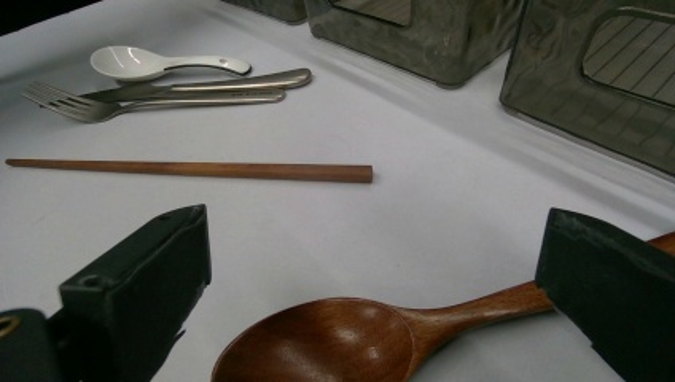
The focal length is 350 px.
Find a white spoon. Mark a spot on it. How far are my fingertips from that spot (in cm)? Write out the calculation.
Where the fingertips would meet: at (364, 218), depth ~ 11.2 cm
White spoon: at (129, 64), depth ~ 28.0 cm
Forward = object depth - fingertip depth = 28.0 - 11.2 = 16.8 cm
Right of the fingertips ~ -17.8 cm
Down from the fingertips ~ -11.3 cm
Distance = sqrt(forward**2 + right**2 + down**2) = sqrt(16.8**2 + (-17.8)**2 + (-11.3)**2) = 27.0 cm
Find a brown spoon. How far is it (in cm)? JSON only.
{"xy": [333, 338], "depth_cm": 11.7}
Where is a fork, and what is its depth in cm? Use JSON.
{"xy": [83, 109], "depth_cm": 26.4}
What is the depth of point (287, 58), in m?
0.274
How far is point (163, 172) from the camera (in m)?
0.201
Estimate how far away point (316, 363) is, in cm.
11.2
